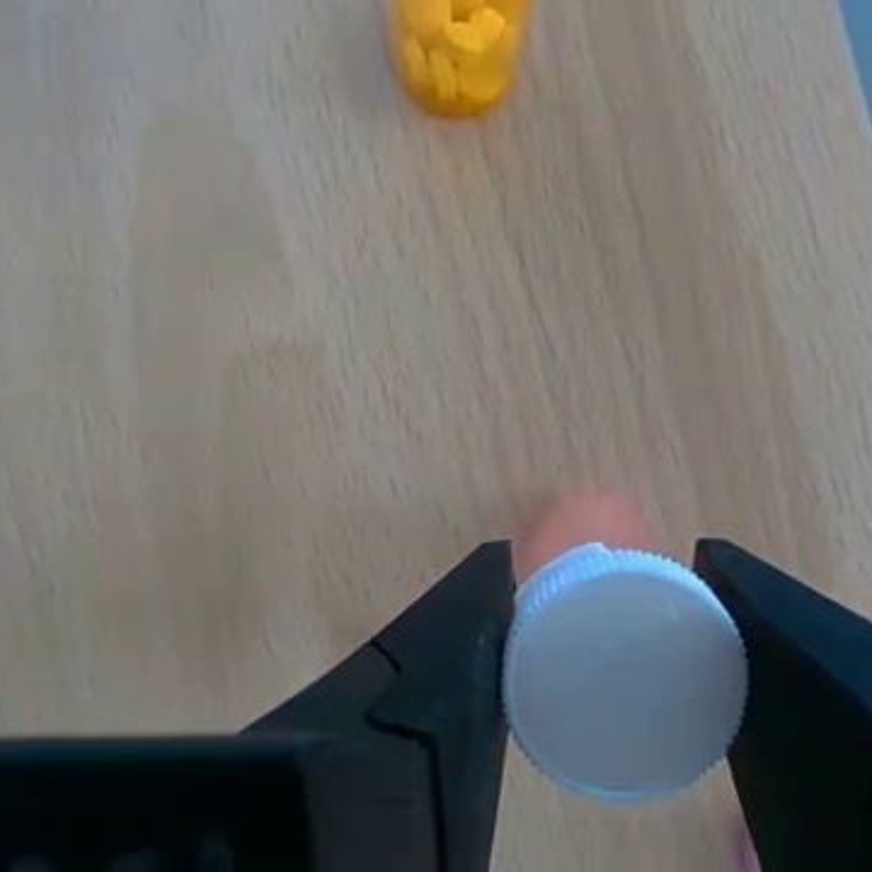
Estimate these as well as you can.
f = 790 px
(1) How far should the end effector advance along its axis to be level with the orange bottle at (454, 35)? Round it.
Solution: Something like 0.05 meters.
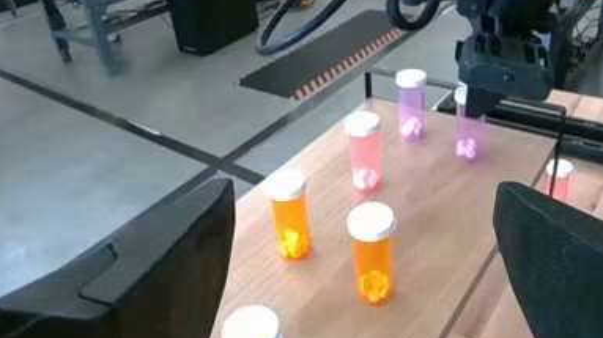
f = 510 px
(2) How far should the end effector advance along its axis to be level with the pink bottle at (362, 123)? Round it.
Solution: Something like 0.27 meters.
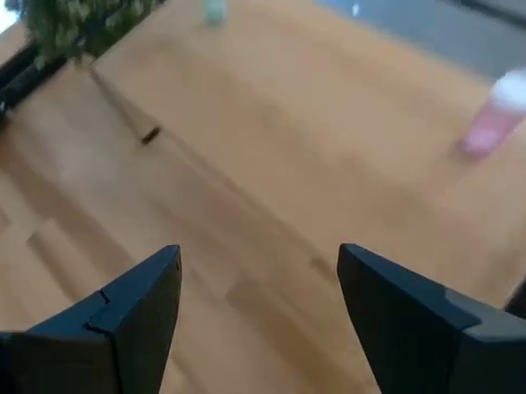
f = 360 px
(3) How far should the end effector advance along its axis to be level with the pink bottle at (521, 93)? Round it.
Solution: Something like 0.12 meters.
